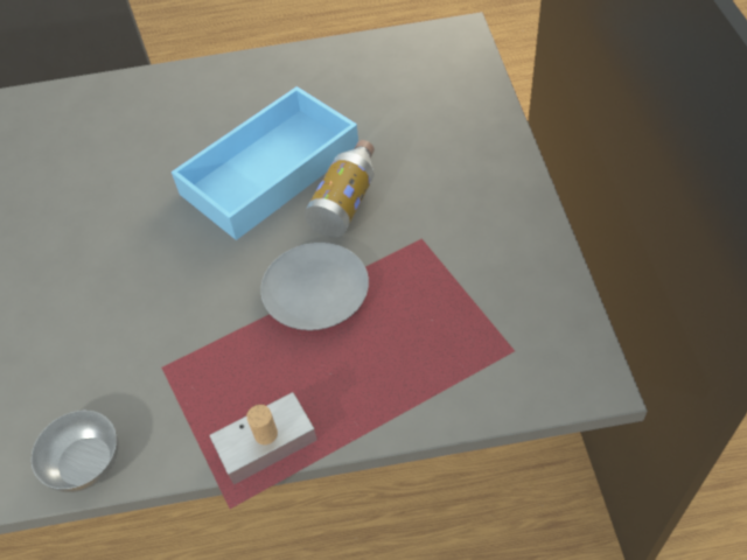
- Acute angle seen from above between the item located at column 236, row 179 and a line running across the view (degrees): 45°
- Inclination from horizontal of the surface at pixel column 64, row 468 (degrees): 1°
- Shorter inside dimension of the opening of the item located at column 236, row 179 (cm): 13.3 centimeters
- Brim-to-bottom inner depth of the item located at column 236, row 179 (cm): 4.5 centimeters
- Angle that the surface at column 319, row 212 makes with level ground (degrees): 89°
